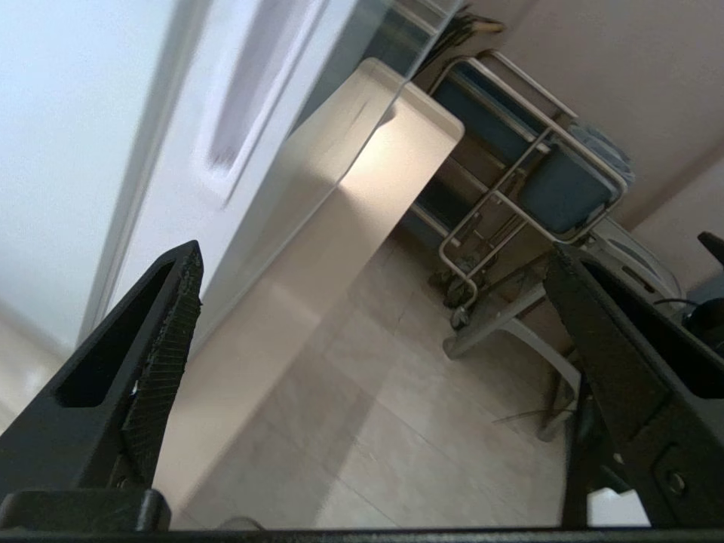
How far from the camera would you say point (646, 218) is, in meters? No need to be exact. 2.4 m
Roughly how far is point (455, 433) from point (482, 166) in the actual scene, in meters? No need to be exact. 1.2 m
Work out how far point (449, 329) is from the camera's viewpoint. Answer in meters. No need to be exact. 2.4 m
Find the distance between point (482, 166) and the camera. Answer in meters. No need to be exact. 2.2 m
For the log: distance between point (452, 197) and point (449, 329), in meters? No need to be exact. 0.6 m
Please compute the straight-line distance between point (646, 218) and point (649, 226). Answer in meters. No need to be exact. 0.1 m
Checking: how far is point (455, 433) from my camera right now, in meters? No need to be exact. 2.0 m
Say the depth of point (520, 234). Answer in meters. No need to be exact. 2.3 m
